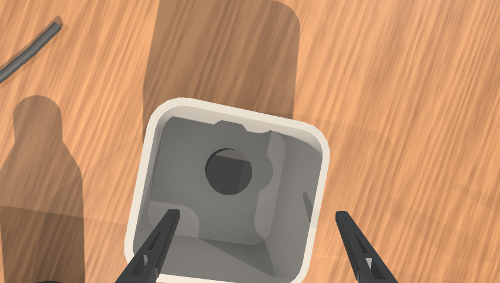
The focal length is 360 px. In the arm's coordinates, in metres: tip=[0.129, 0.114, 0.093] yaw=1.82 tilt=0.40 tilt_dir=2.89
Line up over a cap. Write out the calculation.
Cap: pixel (228, 171)
Going straight down, the gripper lands at: (224, 177)
Error right in the image ≈ 0.002 m
Error up in the image ≈ 0.005 m
Image right, in the arm's axes = (cos(yaw), sin(yaw)) = (cos(1.82), sin(1.82)) = (-0.247, 0.969)
Image up, in the arm's axes = (-sin(yaw), cos(yaw)) = (-0.969, -0.247)
Move = error right * image right + error up * image up = 0.002 * (-0.247, 0.969) + 0.005 * (-0.969, -0.247) = (-0.005, 0.001) m
Target = tip + move = (0.129, 0.114) + (-0.005, 0.001) = (0.124, 0.115) m
Distance to move = sqrt((-0.005)^2 + 0.001^2) = 0.005 m
Lined up to begin with (within 0.02 m)? 0.005 < 0.02, so yes
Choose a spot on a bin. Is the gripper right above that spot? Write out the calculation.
Bin: pixel (243, 221)
Going straight down, the gripper lands at: (224, 177)
Error right in the image ≈ 0.017 m
Error up in the image ≈ -0.039 m
Image right, in the arm's axes = (cos(yaw), sin(yaw)) = (cos(1.82), sin(1.82)) = (-0.247, 0.969)
Image up, in the arm's axes = (-sin(yaw), cos(yaw)) = (-0.969, -0.247)
Move = error right * image right + error up * image up = 0.017 * (-0.247, 0.969) + (-0.039) * (-0.969, -0.247) = (0.034, 0.026) m
Target = tip + move = (0.129, 0.114) + (0.034, 0.026) = (0.163, 0.140) m
Distance to move = sqrt(0.034^2 + 0.026^2) = 0.043 m
Lined up (within 0.02 m)? 0.043 >= 0.02, so no
